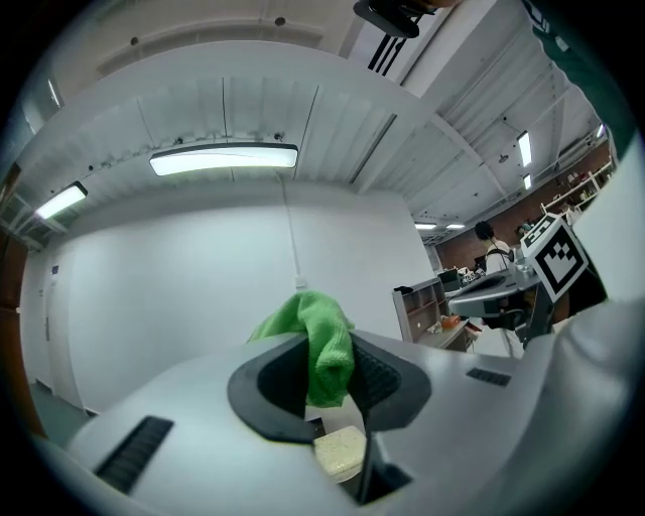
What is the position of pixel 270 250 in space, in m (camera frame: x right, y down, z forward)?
(-0.476, -0.058, 1.339)

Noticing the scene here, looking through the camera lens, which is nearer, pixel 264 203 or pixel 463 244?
pixel 264 203

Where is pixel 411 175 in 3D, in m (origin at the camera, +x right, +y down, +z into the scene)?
(1.382, -1.265, 2.014)

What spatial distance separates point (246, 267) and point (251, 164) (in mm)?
844

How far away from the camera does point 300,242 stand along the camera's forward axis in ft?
4.780

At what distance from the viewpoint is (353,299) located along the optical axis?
1.422 meters

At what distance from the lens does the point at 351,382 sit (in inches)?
3.53

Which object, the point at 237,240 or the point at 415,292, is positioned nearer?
the point at 237,240

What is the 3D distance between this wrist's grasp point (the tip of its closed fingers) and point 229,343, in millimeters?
1295

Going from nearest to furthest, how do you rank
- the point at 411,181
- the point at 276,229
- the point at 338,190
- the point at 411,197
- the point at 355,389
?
the point at 355,389 < the point at 276,229 < the point at 338,190 < the point at 411,181 < the point at 411,197

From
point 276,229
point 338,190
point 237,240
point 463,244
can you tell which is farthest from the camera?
point 463,244

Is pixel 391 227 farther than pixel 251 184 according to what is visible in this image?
Yes

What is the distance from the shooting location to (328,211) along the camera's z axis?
169.1 centimetres

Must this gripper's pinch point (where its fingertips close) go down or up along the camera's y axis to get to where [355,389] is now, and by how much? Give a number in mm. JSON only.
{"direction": "down", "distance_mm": 39}

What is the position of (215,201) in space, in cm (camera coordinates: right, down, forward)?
(-111.0, -57.5, 132.5)

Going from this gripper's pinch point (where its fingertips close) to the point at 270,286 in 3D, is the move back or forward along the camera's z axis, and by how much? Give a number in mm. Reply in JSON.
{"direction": "forward", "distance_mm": 1121}

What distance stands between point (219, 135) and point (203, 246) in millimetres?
1000

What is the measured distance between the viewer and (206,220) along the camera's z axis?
123.5 centimetres

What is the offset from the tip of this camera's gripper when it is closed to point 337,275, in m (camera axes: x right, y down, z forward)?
(0.128, 0.130, 1.346)

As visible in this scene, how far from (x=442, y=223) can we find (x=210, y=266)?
5.505 meters

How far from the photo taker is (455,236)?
494.3 centimetres

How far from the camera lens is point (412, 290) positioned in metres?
1.502

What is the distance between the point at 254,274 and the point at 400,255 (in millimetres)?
1698

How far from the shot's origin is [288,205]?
1.562 metres

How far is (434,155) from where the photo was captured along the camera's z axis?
162.5 centimetres

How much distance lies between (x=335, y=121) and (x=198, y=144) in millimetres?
1270

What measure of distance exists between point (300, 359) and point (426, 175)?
2942mm
